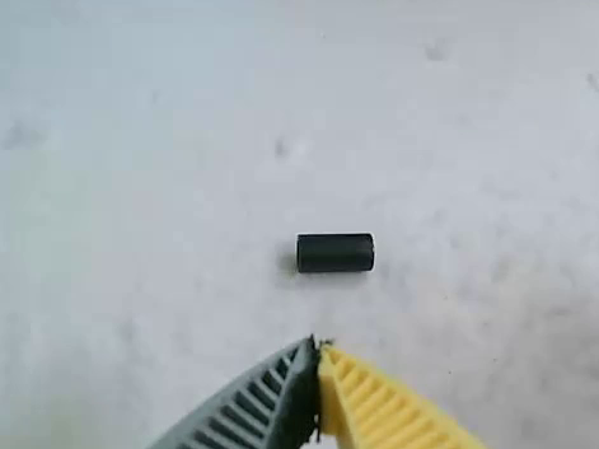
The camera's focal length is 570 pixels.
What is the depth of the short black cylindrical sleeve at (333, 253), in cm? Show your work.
Actual size ≈ 3.6 cm
Endpoints: (296, 253), (374, 253)
Size in the image = 374 - 296 = 78 px
Distance = focal length * actual size / size in the image = 570 * 3.6 / 78 = 26.3 cm
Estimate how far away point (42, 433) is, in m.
0.222
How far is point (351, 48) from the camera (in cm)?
39.6
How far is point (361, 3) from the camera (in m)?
0.434
